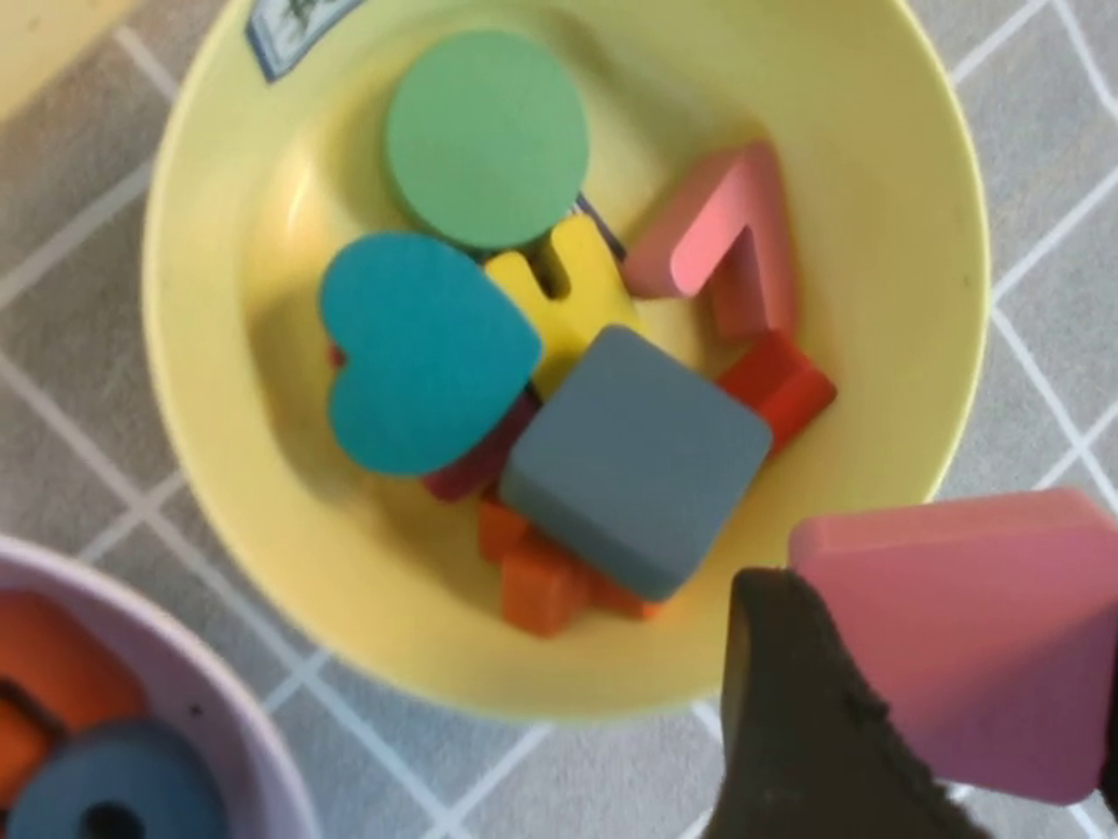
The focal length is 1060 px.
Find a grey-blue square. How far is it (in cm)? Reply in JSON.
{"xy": [640, 460], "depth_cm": 15.5}
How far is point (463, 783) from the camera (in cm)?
19.2
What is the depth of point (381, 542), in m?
0.169
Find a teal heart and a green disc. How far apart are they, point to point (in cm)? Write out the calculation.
Teal heart: at (418, 350), depth ≈ 15.8 cm
Green disc: at (484, 138), depth ≈ 16.7 cm
Offset in the image plane ≈ 3.5 cm
Depth offset = 16.7 - 15.8 = 0.9 cm
Straight-line distance = sqrt(offset in the image plane^2 + depth offset^2) = sqrt(3.5^2 + 0.9^2) = 3.6 cm
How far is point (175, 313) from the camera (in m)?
0.128
